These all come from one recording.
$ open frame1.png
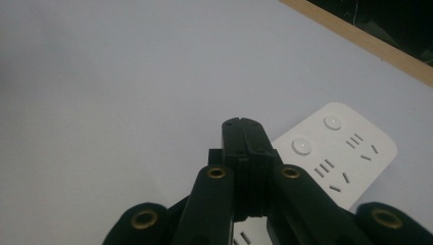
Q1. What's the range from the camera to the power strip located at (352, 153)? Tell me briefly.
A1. Roughly 174 millimetres.

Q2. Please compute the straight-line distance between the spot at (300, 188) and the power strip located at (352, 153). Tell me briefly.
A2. Around 141 millimetres, point to point.

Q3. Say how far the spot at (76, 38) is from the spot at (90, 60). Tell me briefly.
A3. approx 55 millimetres

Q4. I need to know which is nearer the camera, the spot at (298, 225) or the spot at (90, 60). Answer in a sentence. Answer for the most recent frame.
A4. The spot at (298, 225) is in front.

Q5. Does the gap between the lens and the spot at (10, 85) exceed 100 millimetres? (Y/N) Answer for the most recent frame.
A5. Y

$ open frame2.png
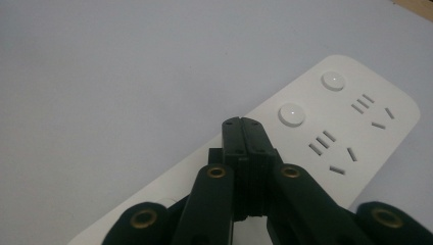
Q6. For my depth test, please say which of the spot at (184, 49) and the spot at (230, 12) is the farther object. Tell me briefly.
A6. The spot at (230, 12).

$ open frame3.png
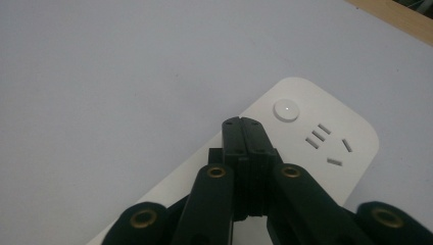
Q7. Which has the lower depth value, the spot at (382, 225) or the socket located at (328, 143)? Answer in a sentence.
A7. The spot at (382, 225) is nearer the lens.

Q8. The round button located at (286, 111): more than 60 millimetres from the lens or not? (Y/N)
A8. Y

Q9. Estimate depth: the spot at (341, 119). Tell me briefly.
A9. 128 millimetres.

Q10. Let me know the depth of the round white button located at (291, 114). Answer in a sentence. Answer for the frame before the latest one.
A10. The round white button located at (291, 114) sits about 126 millimetres away.

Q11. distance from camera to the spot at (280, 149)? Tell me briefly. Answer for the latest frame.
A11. Looks like 116 millimetres.

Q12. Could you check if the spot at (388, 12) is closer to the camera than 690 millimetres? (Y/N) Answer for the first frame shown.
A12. N

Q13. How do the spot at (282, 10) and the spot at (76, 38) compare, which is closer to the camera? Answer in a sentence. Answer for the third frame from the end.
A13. The spot at (76, 38) is nearer the lens.

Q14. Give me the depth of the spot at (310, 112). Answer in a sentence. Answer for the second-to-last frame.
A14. Its depth is about 130 millimetres.

